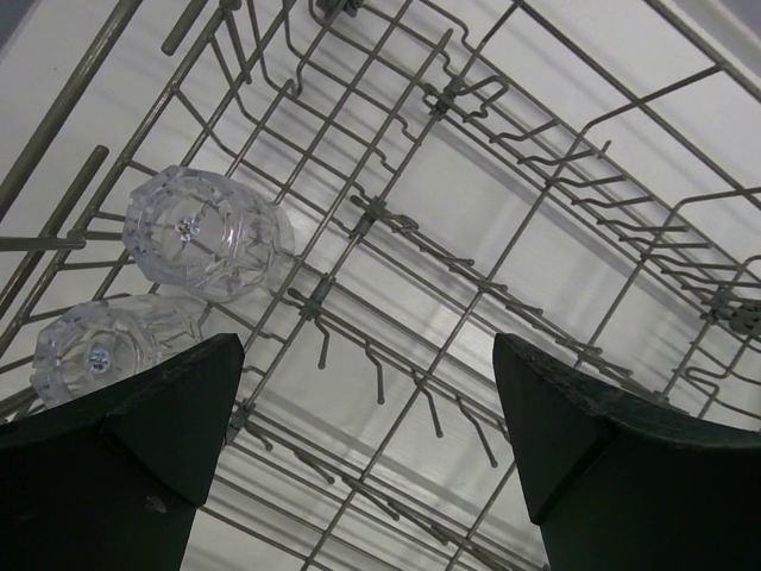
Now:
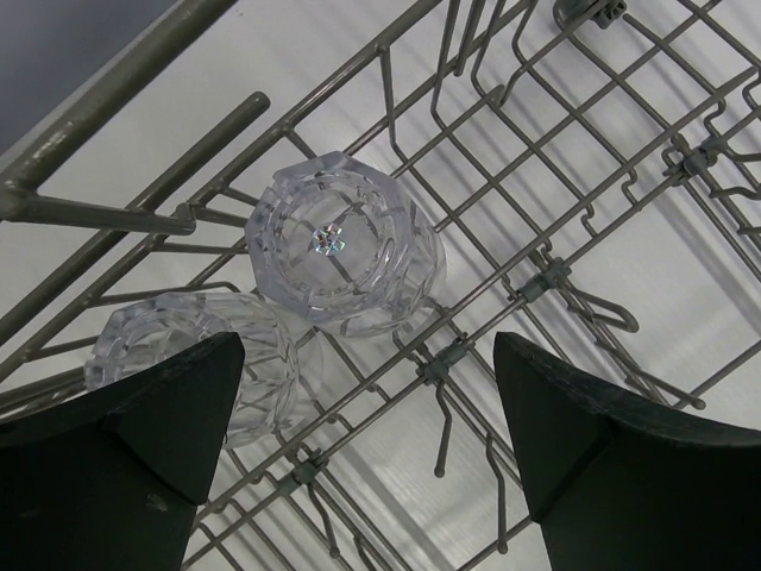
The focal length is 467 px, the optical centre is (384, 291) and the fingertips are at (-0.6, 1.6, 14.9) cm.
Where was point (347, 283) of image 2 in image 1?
[210, 255]
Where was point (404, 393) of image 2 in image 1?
[295, 332]
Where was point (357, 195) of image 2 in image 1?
[199, 193]
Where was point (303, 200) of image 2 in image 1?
[161, 207]
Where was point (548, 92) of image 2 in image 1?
[327, 75]
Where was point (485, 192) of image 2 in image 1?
[304, 163]
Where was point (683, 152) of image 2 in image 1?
[434, 95]
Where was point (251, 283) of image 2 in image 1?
[144, 285]
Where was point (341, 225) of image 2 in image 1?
[201, 219]
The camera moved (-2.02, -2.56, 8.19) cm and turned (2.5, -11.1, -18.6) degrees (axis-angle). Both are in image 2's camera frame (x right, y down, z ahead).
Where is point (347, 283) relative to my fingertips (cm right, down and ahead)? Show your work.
Match in image 1: (210, 255)
Lens distortion: small
With the camera's turn undone = (210, 255) rotated by (-2.5, 11.1, 18.6) degrees = (322, 240)
Disparity in y = 240 - 283 = -43 px
Pixels from centre = 240 - 291 = -51 px
Depth = (focal length × move down - pixels from centre × move ahead) / disparity = (467 × (-2.56) - (-51) × 8.19) / (-43) = (-1195.52 - (-417.69)) / (-43) = -777.83 / (-43) = 18.1 cm
Right of the camera = (x - centre x) × depth / focal length = (347 - 384) × 18.1 / 467 = -1.4 cm
Down from the camera = (y - centre y) × depth / focal length = (283 - 291) × 18.1 / 467 = -0.3 cm
From the fingertips = (right, down, depth) - fingertips = (-1.4, -0.3, 18.1) - (-0.6, 1.6, 14.9) = (-0.8, -1.9, 3.2) cm
If I closed now, would that point be between the fingertips? no
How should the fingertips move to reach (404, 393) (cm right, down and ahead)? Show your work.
Match in image 1: (295, 332)
Lens distortion: small
With the camera's turn undone = (295, 332) rotated by (-2.5, 11.1, 18.6) degrees = (373, 336)
Disparity in y = 336 - 393 = -57 px
Pixels from centre = 336 - 291 = 45 px
Depth = (focal length × move down - pixels from centre × move ahead) / disparity = (467 × (-2.56) - 45 × 8.19) / (-57) = (-1195.52 - 368.55) / (-57) = -1564.07 / (-57) = 27.4 cm
Right of the camera = (x - centre x) × depth / focal length = (404 - 384) × 27.4 / 467 = 1.2 cm
Down from the camera = (y - centre y) × depth / focal length = (393 - 291) × 27.4 / 467 = 6.0 cm
From the fingertips = (right, down, depth) - fingertips = (1.2, 6.0, 27.4) - (-0.6, 1.6, 14.9) = (1.8, 4.4, 12.5) cm
If I closed now, would that point be between the fingertips? no
